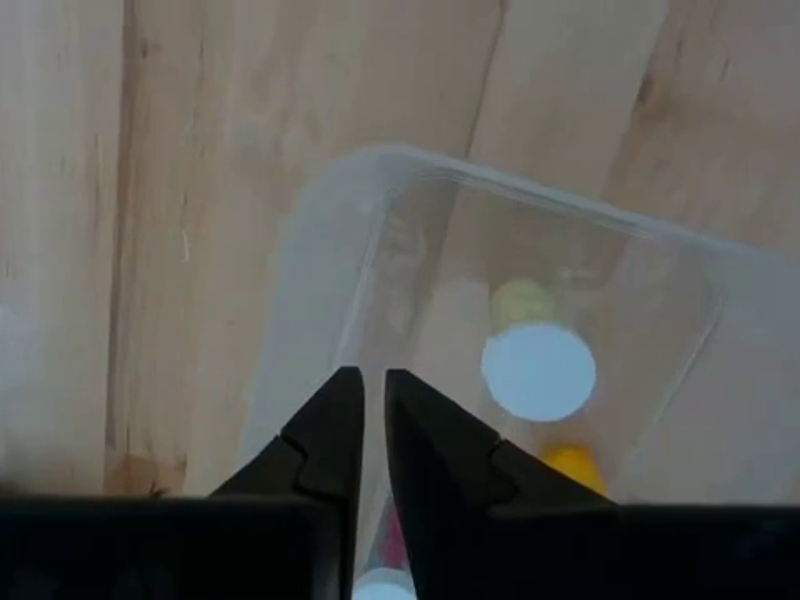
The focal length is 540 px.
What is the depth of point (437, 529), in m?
0.073
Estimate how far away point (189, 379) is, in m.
0.251
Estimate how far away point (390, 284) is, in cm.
21.3
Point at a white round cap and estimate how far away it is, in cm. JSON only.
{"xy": [539, 367], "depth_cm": 14.1}
